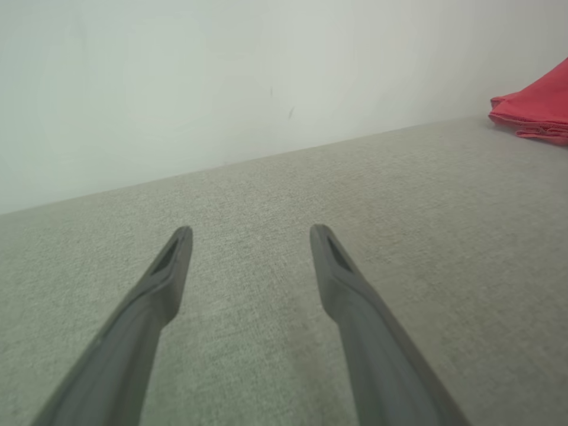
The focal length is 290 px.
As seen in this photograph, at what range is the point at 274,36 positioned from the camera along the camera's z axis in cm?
41.5

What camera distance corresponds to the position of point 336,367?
115 mm

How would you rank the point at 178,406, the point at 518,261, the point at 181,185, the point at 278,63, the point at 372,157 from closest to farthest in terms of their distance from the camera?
the point at 178,406
the point at 518,261
the point at 181,185
the point at 372,157
the point at 278,63

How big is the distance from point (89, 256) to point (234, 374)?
12.8cm

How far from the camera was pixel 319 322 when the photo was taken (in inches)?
5.15

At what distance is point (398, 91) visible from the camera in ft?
1.781

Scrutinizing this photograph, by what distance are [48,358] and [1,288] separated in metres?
0.078

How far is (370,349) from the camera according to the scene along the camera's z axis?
0.228 ft

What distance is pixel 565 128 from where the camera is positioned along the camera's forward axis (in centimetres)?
29.8

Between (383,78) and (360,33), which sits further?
(383,78)

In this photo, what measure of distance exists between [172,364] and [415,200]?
0.187 metres

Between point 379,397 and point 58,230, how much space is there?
243 millimetres

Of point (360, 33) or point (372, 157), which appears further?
point (360, 33)

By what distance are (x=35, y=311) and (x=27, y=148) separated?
326mm

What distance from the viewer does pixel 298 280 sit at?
152mm

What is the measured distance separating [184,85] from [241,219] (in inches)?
11.27

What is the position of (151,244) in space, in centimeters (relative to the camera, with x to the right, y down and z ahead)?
(-8.7, 2.1, 17.9)

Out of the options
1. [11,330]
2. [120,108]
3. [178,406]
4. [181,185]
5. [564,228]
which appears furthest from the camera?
[120,108]

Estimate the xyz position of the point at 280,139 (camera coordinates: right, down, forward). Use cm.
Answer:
(-0.7, -12.3, 49.2)

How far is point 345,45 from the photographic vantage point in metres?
0.465

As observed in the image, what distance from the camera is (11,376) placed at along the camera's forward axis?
0.106 metres

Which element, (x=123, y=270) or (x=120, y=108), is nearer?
(x=123, y=270)

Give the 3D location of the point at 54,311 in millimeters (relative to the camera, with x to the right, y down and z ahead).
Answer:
(-121, 52, 135)
